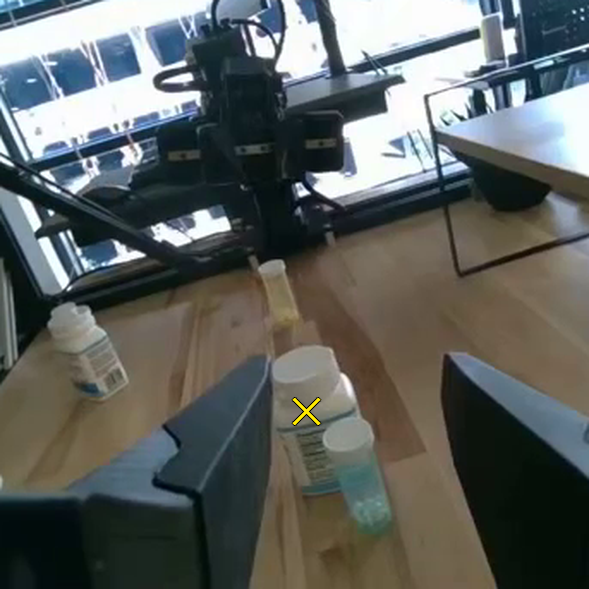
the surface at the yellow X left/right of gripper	Left
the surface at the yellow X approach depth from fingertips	17 cm
